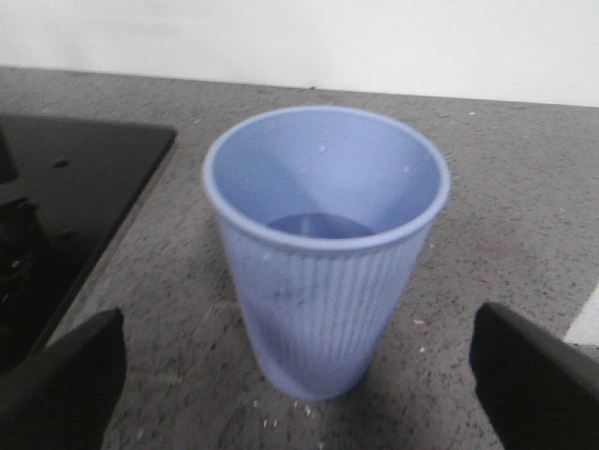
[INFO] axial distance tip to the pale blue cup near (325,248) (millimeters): 15
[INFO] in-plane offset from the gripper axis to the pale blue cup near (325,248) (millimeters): 6 right / 18 up
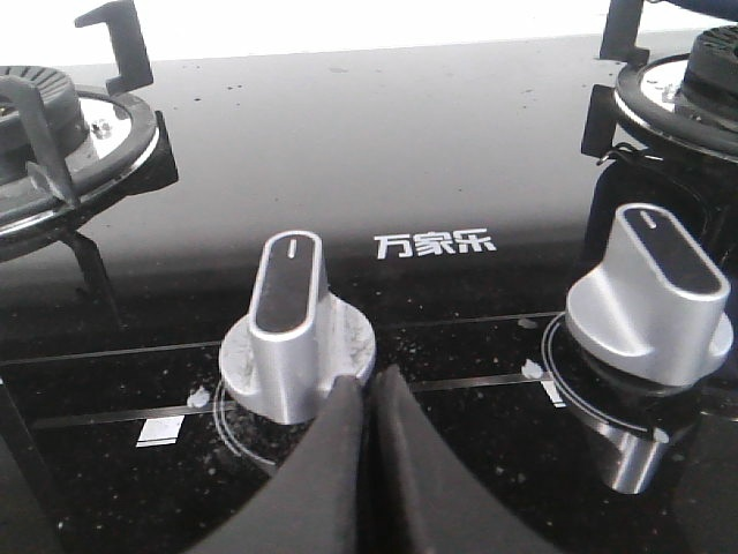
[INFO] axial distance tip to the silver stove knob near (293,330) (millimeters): 22
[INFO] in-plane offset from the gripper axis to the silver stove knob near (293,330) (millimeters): 17 left / 8 up
